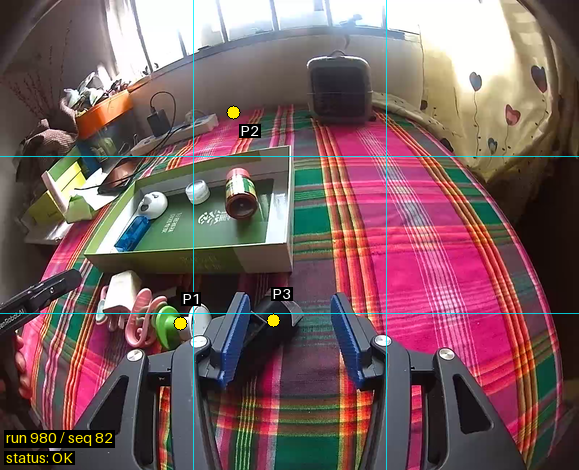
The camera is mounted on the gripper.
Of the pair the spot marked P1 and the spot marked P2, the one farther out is the spot marked P2.
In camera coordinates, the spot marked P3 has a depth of 12.8 cm.
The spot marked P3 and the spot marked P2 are 60.7 cm apart.
